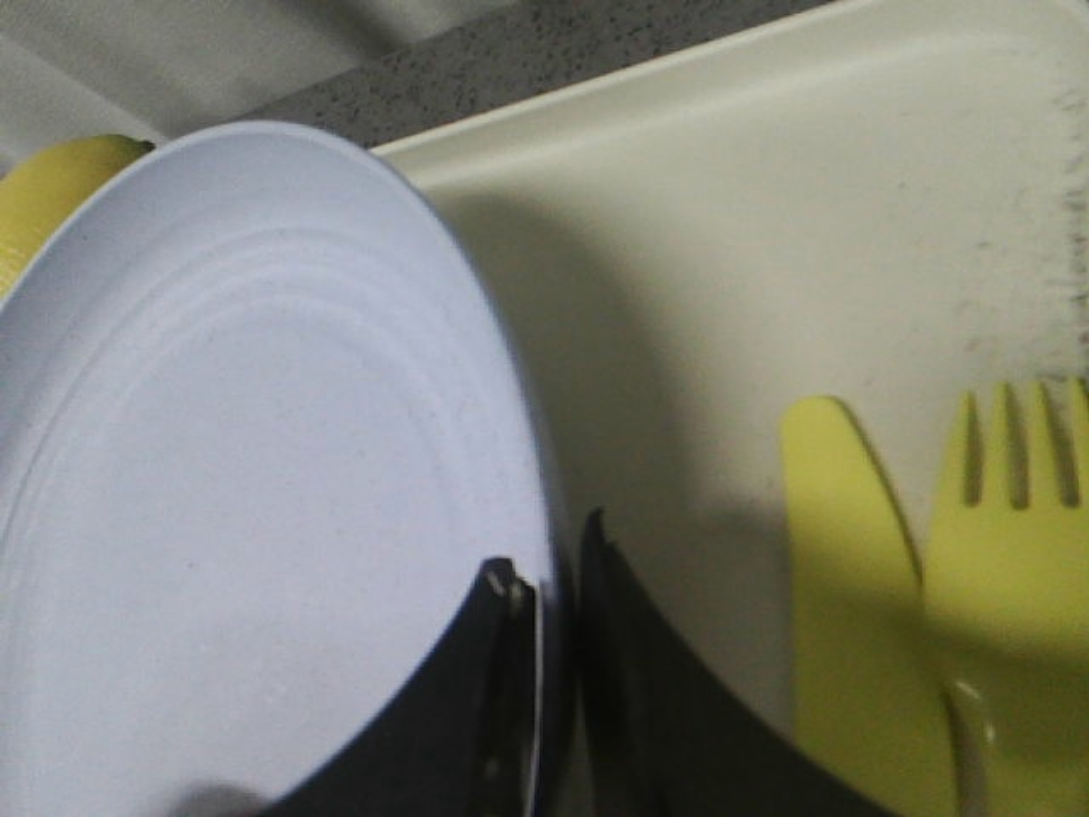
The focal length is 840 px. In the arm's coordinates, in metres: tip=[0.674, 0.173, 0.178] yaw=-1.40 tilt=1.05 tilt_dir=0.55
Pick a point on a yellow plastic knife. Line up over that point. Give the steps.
Yellow plastic knife: pixel (848, 577)
Going straight down, the gripper lands at: (677, 674)
Offset right in the image ≈ 0.031 m
Offset up in the image ≈ 0.010 m
Image right, in the arm's axes = (cos(yaw), sin(yaw)) = (cos(-1.40), sin(-1.40)) = (0.170, -0.985)
Image up, in the arm's axes = (-sin(yaw), cos(yaw)) = (0.985, 0.170)
Move = offset right × image right + offset up × image up = 0.031 × (0.170, -0.985) + 0.010 × (0.985, 0.170) = (0.015, -0.029) m
New position = tip + move = (0.674, 0.173) + (0.015, -0.029) = (0.689, 0.144) m
Length of the move = √(0.015² + (-0.029)²) = 0.033 m
Already lined up (within 0.02 m)? 0.033 ≥ 0.02, so no
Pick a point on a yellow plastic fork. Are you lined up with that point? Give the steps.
Yellow plastic fork: pixel (1013, 562)
Going straight down, the gripper lands at: (677, 674)
Offset right in the image ≈ 0.054 m
Offset up in the image ≈ 0.006 m
Image right, in the arm's axes = (cos(yaw), sin(yaw)) = (cos(-1.40), sin(-1.40)) = (0.170, -0.985)
Image up, in the arm's axes = (-sin(yaw), cos(yaw)) = (0.985, 0.170)
Move = offset right × image right + offset up × image up = 0.054 × (0.170, -0.985) + 0.006 × (0.985, 0.170) = (0.015, -0.052) m
New position = tip + move = (0.674, 0.173) + (0.015, -0.052) = (0.689, 0.121) m
Length of the move = √(0.015² + (-0.052)²) = 0.054 m
Lined up (within 0.02 m)? 0.054 ≥ 0.02, so no
